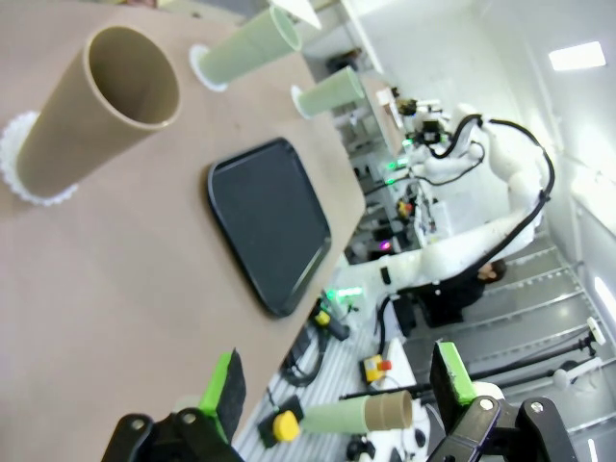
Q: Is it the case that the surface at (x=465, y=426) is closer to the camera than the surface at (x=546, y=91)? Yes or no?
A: Yes.
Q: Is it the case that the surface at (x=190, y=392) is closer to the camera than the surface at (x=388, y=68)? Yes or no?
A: Yes.
